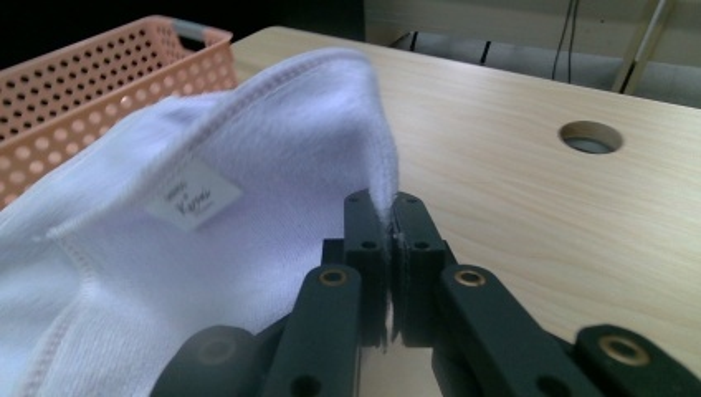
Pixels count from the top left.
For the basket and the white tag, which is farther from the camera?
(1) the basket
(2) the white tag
1
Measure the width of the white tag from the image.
24 mm
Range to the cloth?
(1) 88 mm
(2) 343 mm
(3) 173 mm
3
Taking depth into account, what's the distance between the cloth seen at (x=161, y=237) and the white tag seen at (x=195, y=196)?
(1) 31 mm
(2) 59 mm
1
